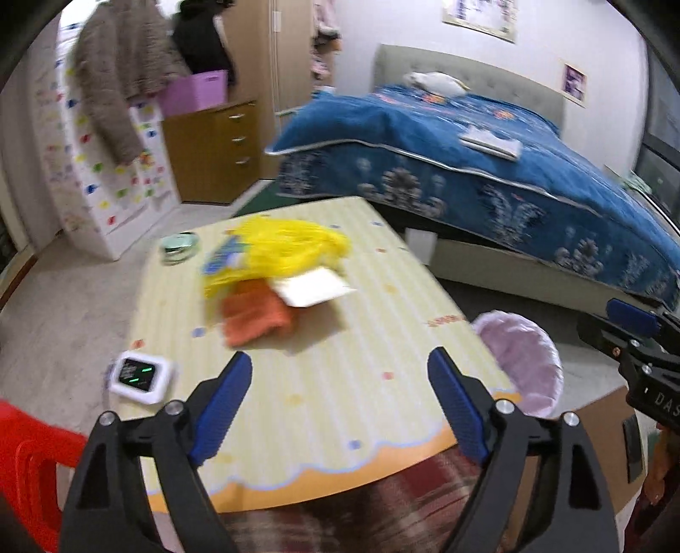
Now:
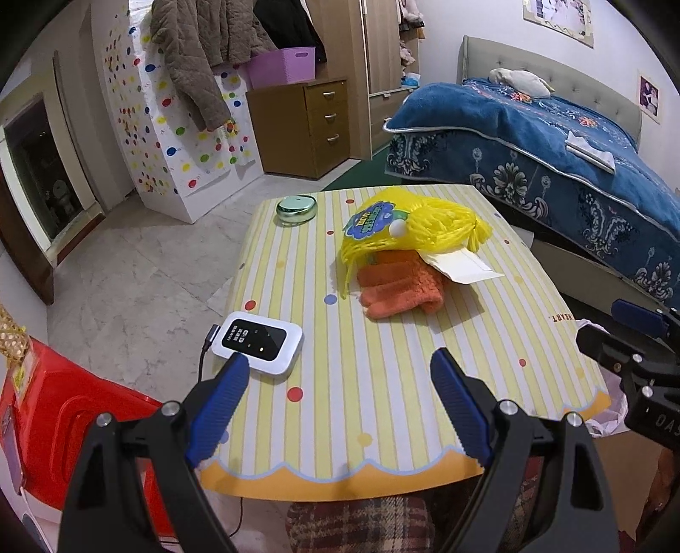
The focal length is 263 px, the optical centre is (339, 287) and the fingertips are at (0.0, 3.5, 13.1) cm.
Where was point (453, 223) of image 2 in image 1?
[301, 245]
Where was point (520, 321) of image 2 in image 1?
[387, 332]
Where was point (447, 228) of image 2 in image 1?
[293, 251]
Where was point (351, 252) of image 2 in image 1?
[208, 288]
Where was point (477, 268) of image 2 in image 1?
[326, 288]
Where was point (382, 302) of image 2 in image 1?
[237, 331]
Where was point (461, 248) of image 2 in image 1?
[318, 268]
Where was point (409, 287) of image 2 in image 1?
[259, 314]
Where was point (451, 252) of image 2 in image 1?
[305, 274]
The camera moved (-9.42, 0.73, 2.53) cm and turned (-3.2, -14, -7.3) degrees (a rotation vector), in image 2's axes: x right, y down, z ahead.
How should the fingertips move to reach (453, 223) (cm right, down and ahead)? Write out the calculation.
Same point in image 1: (301, 245)
Lens distortion: too large to triangulate
Depth by eye ≈ 27.9 cm
Right of the camera ≈ 13.4 cm
Down from the camera ≈ -7.5 cm
Offset = (right, down, depth) − fingertips = (13.4, -7.5, 27.9) − (0.0, 3.5, 13.1) = (13.4, -11.0, 14.8) cm
Between the fingers? no
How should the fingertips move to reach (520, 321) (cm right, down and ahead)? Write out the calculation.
Same point in image 1: (387, 332)
Lens distortion: too large to triangulate
Depth by eye ≈ 25.6 cm
Right of the camera ≈ 21.5 cm
Down from the camera ≈ 4.0 cm
Offset = (right, down, depth) − fingertips = (21.5, 4.0, 25.6) − (0.0, 3.5, 13.1) = (21.5, 0.5, 12.5) cm
Between the fingers? no
